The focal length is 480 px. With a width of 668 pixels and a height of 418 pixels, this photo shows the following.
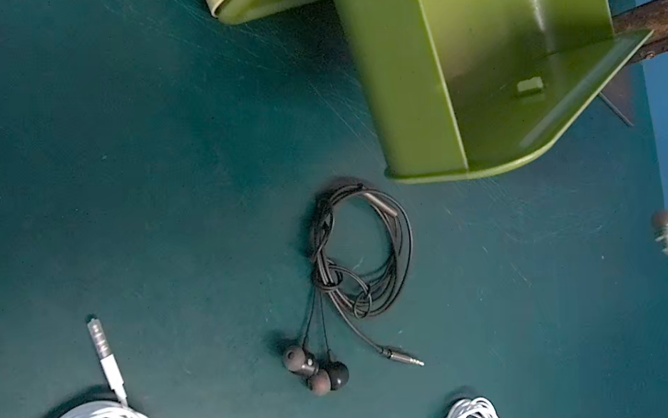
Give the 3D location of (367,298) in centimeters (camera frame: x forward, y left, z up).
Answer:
(28.9, -1.8, -4.8)

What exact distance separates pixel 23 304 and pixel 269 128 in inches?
5.44

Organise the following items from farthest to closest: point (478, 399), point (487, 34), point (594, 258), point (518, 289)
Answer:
point (594, 258)
point (518, 289)
point (478, 399)
point (487, 34)

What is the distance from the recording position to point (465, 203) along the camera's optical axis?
0.370 m

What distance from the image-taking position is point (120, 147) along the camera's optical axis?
0.676ft

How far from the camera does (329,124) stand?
288mm

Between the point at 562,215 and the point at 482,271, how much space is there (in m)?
0.145

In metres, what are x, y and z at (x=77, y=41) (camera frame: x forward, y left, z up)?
(0.197, 0.114, 0.069)

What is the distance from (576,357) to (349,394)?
0.268 metres

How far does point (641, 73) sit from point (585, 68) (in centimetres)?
53.5

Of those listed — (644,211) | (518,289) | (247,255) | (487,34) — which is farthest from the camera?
(644,211)

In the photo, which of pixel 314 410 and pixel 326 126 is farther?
pixel 326 126

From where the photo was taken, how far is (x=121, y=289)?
20.3 cm

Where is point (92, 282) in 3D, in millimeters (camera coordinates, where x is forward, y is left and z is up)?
(195, 101, -28)

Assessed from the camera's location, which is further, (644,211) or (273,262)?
(644,211)

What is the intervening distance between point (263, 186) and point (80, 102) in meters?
0.097

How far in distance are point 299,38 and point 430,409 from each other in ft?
0.759

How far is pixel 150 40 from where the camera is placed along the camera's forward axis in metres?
0.219

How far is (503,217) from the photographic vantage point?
1.320 ft

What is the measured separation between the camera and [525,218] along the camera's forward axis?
42.5cm

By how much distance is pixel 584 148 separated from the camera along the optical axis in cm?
52.0

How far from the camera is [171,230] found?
219 millimetres
